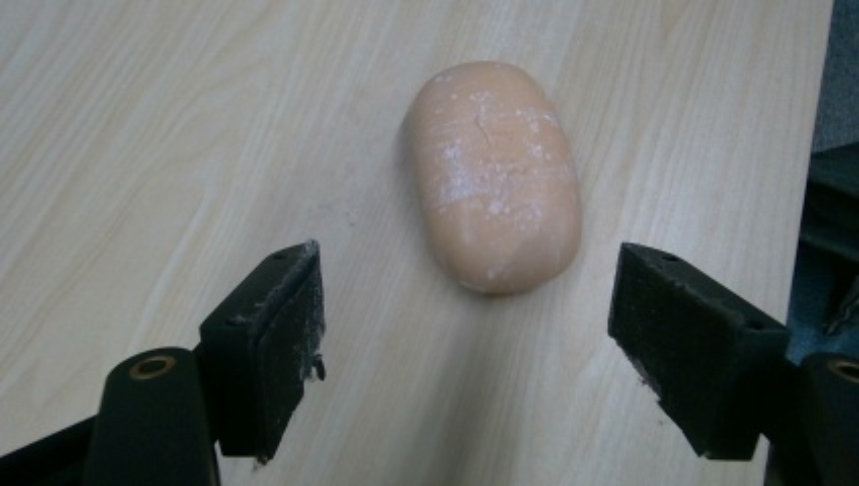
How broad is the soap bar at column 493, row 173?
5.6 cm wide.
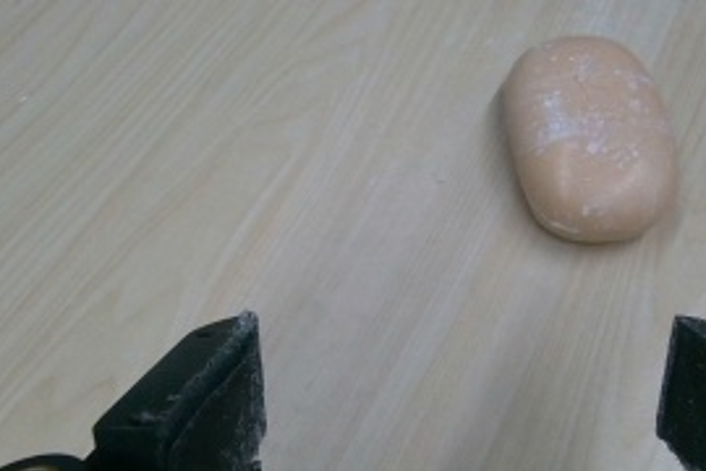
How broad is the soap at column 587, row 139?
5.7 cm wide.
